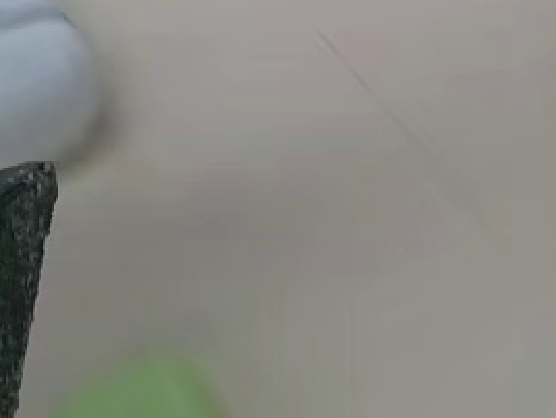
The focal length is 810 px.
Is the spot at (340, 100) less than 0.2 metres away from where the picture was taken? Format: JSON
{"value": false}
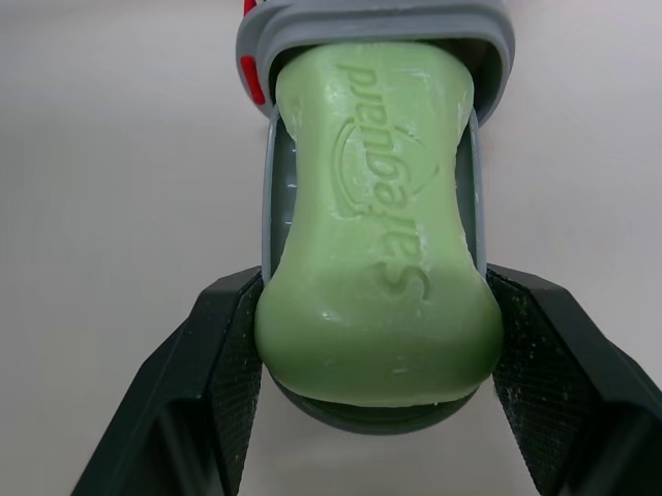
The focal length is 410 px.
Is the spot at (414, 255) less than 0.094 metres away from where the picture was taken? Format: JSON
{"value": true}
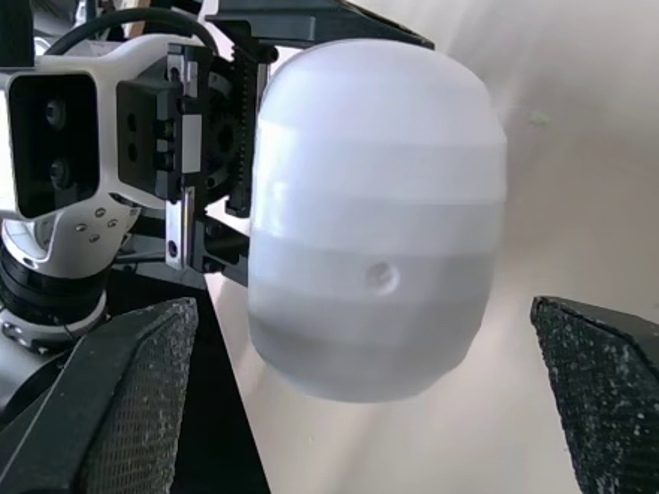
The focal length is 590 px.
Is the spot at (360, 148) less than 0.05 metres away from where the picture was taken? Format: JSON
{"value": false}
